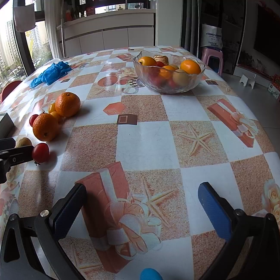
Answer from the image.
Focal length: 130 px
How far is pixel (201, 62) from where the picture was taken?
About 0.333 m
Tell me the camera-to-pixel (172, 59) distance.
About 0.232 m
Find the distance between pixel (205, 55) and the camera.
About 1.177 m
